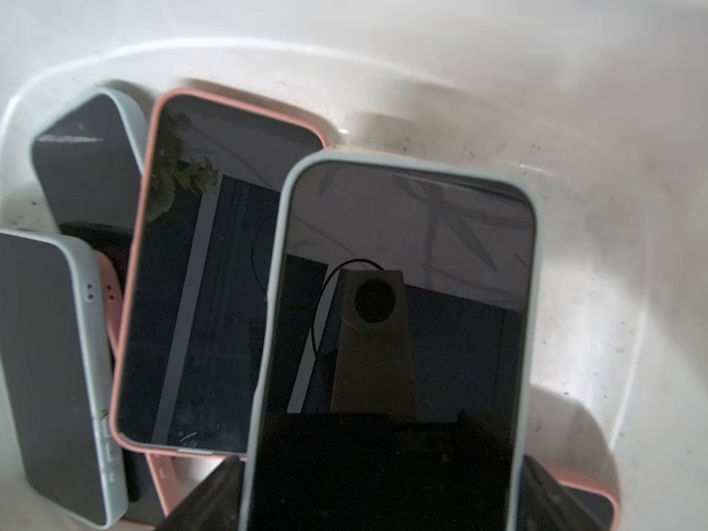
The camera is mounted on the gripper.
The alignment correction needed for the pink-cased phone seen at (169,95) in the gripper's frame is 8.6 cm to the left and 9.5 cm up.
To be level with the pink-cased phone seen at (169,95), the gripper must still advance 8.7 cm.
